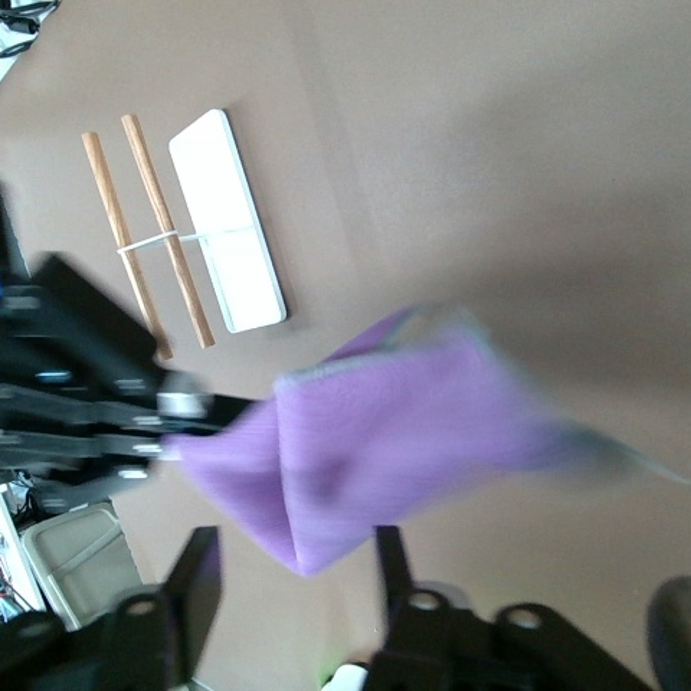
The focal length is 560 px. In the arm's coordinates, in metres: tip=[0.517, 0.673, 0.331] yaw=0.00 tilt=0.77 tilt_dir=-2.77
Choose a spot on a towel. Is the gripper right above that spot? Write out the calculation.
Towel: at (418, 413)
Spot straight below the gripper: (460, 426)
Error right in the image ≈ -0.013 m
Error up in the image ≈ 0.008 m
Image right, in the arm's axes = (cos(yaw), sin(yaw)) = (cos(0.00), sin(0.00)) = (1.000, 0.000)
Image up, in the arm's axes = (-sin(yaw), cos(yaw)) = (0.000, 1.000)
Move = error right × image right + error up × image up = -0.013 × (1.000, 0.000) + 0.008 × (0.000, 1.000) = (-0.013, 0.008) m
Goal = tip + move = (0.517, 0.673) + (-0.013, 0.008) = (0.504, 0.681) m
Distance to move = √((-0.013)² + 0.008²) = 0.015 m
Lined up (within 0.02 m)? 0.015 < 0.02, so yes
